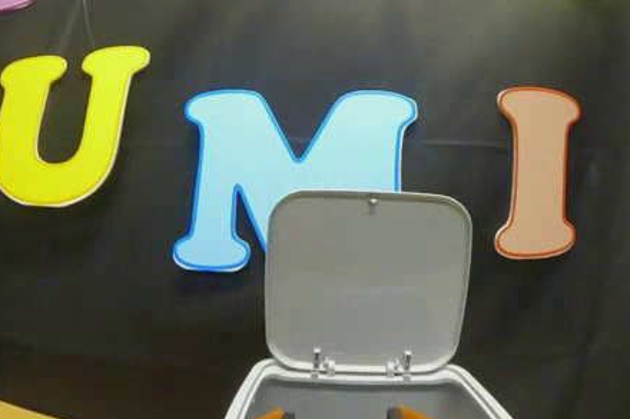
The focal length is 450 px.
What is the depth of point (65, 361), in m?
0.619
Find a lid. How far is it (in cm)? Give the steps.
Pixel: (364, 246)
Endpoints: (265, 279), (466, 285)
Size in the image = √((466 − 265)² + (285 − 279)²) = 201 px
True size ≈ 19.1 cm
Depth = focal length × true size / size in the image = 450 × 19.1 / 201 = 42.8 cm
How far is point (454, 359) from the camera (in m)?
0.662
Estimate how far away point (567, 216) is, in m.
0.663
